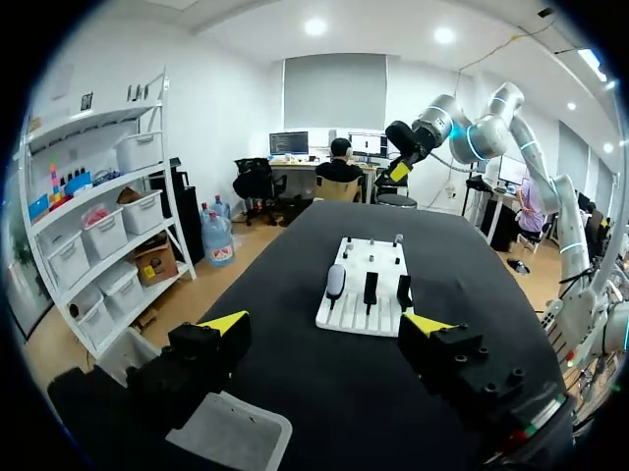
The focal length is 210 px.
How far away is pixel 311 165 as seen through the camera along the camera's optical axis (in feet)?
7.95

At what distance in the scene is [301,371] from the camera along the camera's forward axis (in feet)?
0.76

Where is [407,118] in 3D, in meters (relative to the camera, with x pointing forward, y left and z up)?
(2.392, -1.179, 1.716)

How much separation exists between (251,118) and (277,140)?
54.0 cm

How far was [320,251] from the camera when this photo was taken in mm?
511

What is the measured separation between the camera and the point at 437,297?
0.35 m

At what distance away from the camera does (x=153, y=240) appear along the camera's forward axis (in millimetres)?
1200

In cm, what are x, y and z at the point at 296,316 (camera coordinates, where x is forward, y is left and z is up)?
(32.2, 4.5, -12.7)

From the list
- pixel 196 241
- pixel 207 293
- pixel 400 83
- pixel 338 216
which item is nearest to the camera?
pixel 338 216

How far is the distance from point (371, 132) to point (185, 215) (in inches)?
99.72

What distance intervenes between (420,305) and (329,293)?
0.17 meters

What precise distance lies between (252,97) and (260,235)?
2040mm

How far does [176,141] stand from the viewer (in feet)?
4.78

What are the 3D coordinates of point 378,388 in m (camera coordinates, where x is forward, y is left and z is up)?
(0.203, -0.069, -0.186)

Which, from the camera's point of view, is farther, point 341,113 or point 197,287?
point 341,113

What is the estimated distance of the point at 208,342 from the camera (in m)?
0.06

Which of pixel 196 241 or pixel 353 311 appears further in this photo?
pixel 196 241

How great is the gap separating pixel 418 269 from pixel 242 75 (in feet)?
10.10

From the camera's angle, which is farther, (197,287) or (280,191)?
(280,191)

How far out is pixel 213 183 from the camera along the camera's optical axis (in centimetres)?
213.5

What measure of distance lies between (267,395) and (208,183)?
2.38 meters

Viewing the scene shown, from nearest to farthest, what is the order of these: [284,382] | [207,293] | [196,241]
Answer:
[284,382] < [207,293] < [196,241]

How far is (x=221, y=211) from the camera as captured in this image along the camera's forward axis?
2.01m
